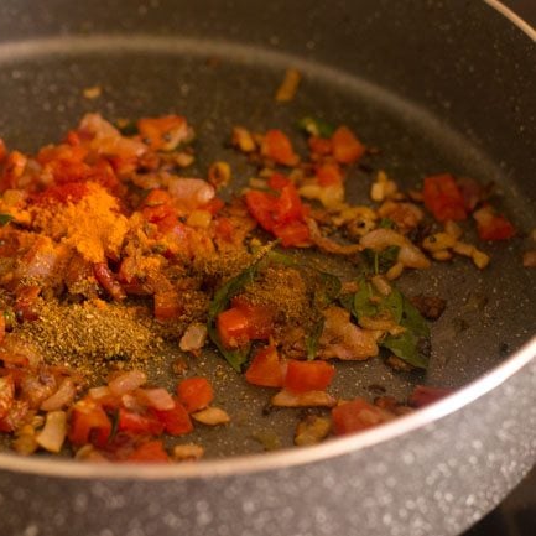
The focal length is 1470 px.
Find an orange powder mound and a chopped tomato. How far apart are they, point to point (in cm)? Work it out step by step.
Orange powder mound: at (86, 223), depth ≈ 41.6 cm
Chopped tomato: at (280, 211), depth ≈ 43.4 cm
Difference across the image ≈ 5.7 cm
Depth difference = 43.4 − 41.6 = 1.8 cm
Total distance = √(difference across the image² + depth difference²) = √(5.7² + 1.8²) = 6.0 cm
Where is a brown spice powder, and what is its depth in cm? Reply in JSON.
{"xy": [92, 334], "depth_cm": 39.7}
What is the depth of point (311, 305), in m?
0.406
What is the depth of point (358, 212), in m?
0.440
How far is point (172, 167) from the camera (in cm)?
45.3
